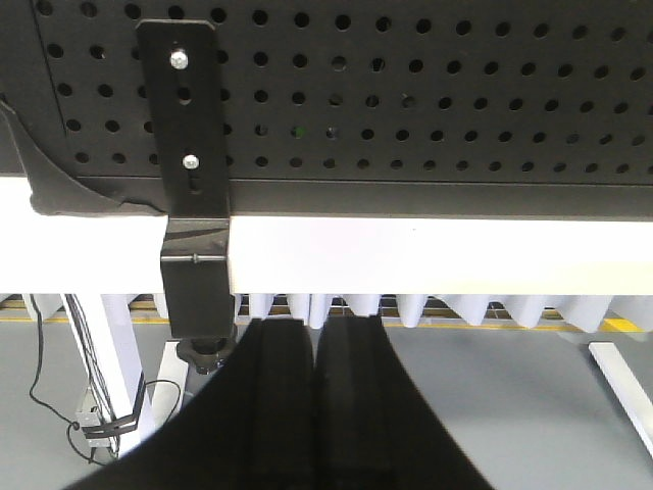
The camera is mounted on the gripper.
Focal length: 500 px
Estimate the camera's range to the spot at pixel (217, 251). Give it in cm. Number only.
23.4
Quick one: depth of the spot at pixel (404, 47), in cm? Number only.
21.4
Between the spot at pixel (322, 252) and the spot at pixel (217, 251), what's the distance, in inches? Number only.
2.0
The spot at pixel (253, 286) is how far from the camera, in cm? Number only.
24.6
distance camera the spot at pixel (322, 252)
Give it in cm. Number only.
25.1
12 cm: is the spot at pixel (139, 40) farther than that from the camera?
Yes.
